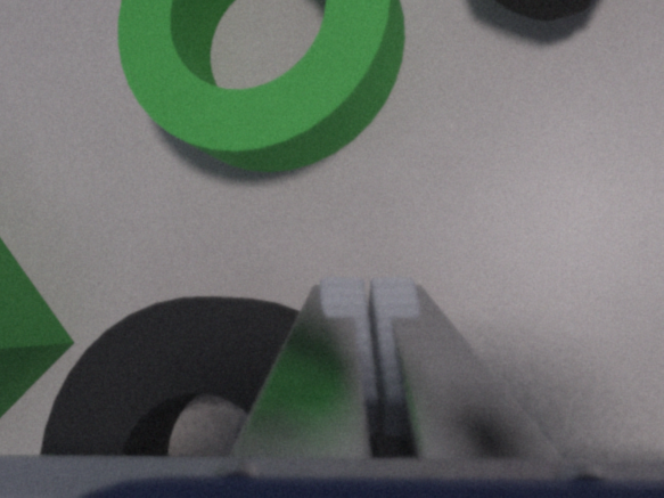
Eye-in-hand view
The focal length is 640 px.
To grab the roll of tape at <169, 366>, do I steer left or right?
left
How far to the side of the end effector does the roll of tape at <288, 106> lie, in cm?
left by 1.4
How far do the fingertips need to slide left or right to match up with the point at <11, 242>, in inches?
left by 3.2
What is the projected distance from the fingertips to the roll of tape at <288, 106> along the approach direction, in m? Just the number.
0.022
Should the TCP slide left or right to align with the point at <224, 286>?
left
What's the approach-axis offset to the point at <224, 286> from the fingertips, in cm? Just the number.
1.9
